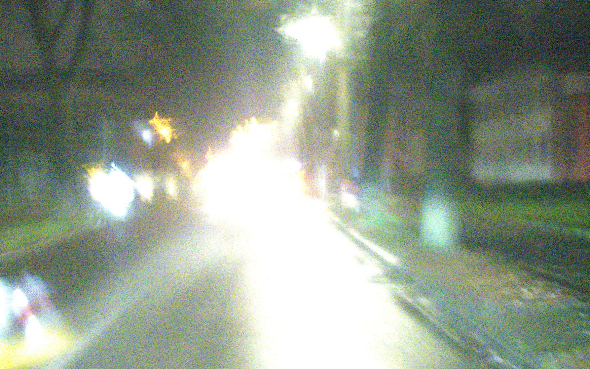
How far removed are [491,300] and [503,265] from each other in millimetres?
3357

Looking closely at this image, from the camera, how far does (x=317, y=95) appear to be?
6546 centimetres

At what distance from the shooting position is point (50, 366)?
9.05 meters

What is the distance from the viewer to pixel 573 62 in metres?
59.9

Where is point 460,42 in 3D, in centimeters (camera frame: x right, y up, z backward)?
(269, 228, -1836)

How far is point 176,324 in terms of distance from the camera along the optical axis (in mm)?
11053

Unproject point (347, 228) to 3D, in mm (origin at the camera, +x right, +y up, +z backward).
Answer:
(1291, -1067, -27690)

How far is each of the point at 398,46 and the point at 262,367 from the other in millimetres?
20890

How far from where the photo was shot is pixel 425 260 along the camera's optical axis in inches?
658

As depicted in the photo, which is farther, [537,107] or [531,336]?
[537,107]

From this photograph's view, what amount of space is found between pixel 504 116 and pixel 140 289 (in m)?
63.8

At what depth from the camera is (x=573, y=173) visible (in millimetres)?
59276

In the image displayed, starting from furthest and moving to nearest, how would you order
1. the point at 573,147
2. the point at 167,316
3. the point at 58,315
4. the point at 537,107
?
the point at 537,107 → the point at 573,147 → the point at 167,316 → the point at 58,315

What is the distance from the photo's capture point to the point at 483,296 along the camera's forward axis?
1223 centimetres

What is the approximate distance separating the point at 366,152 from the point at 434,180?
1628cm

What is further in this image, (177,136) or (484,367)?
(177,136)

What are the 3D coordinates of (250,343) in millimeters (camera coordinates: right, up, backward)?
(-378, -1352, -9675)

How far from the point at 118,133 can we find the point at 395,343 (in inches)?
1239

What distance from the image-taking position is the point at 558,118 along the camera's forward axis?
2411 inches

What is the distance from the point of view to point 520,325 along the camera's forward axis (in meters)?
10.2

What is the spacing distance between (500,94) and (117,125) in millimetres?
41638

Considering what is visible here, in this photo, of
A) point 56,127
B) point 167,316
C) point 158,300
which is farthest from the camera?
point 56,127

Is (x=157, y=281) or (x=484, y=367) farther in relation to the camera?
(x=157, y=281)
